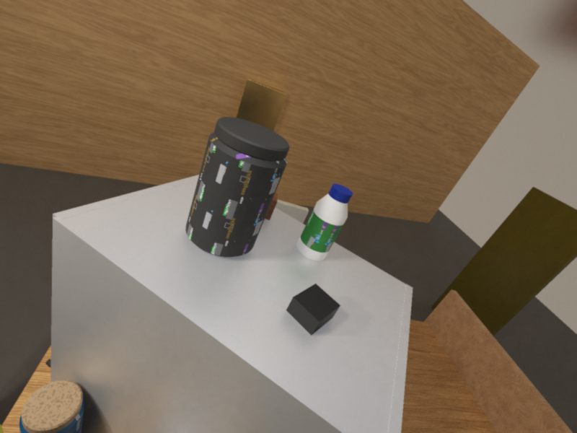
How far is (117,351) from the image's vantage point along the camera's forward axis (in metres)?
0.34

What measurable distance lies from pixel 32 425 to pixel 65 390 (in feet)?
0.14

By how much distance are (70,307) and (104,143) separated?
99.76 inches

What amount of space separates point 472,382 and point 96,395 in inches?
37.33

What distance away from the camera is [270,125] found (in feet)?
9.03

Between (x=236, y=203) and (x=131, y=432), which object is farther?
(x=131, y=432)

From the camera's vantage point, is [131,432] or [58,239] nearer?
[58,239]

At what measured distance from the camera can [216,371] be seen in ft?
0.91

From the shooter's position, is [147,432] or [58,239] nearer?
[58,239]

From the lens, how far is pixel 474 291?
2.43 meters

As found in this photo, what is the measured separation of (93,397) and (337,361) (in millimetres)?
345

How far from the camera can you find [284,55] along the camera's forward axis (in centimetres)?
258.6

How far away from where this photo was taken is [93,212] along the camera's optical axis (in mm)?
341

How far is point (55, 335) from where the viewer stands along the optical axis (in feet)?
1.29

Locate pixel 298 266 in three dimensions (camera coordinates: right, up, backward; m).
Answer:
(0.013, -0.067, -0.401)

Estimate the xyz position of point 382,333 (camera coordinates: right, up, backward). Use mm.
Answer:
(111, -138, -352)

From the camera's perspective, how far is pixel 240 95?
263.6 centimetres

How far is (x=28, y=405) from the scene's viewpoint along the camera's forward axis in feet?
1.19

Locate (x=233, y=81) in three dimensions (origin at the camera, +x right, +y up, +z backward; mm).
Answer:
(-470, 1146, -2548)

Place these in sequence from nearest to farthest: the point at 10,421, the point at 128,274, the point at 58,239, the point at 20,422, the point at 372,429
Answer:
the point at 372,429 < the point at 128,274 < the point at 58,239 < the point at 20,422 < the point at 10,421

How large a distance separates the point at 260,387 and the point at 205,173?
212 millimetres

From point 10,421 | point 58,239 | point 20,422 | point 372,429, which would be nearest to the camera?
point 372,429

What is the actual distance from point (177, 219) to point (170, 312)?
0.474 feet
